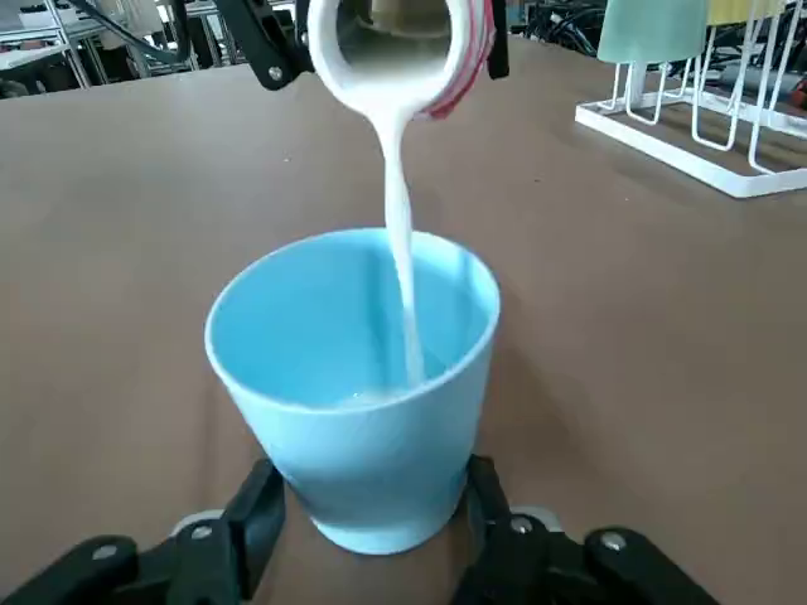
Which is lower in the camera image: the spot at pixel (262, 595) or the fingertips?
The spot at pixel (262, 595).

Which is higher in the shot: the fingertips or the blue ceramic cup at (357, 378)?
The blue ceramic cup at (357, 378).

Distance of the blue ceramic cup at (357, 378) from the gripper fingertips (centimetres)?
About 4 cm.

